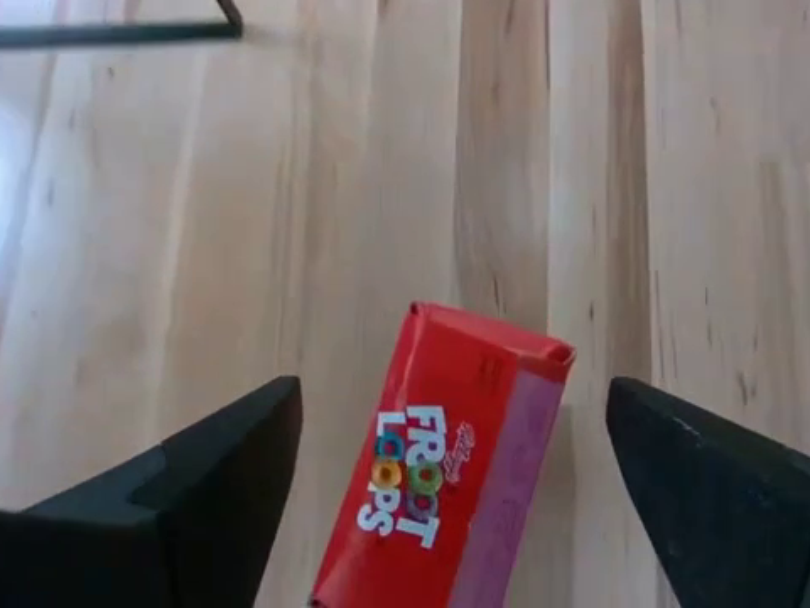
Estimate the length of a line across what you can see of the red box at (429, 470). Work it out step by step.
Physical size ≈ 3.7 cm
Opposite edges: (362, 451), (529, 499)
Size in the image = √((529 − 362)² + (499 − 451)²) = 174 px
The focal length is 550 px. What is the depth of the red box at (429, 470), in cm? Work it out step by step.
Depth = focal length × physical size / size in the image = 550 × 3.7 / 174 = 11.7 cm
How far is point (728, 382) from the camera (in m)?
0.230
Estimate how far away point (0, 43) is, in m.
0.306
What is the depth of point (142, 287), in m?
0.268
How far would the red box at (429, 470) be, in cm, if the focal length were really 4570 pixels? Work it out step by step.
Depth = focal length × physical size / size in the image = 4570 × 3.7 / 174 = 97.2 cm
